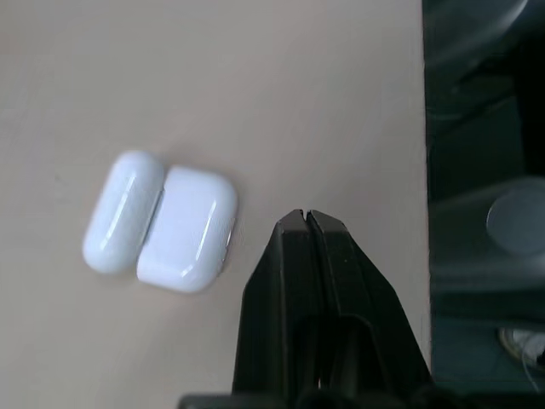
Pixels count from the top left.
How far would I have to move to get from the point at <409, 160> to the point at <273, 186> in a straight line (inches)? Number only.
2.4
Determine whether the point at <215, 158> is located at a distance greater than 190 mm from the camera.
No
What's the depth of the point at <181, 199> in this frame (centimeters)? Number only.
13.8
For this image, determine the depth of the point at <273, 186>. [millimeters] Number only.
144
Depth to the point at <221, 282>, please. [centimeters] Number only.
13.0
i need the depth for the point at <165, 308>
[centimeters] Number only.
12.8
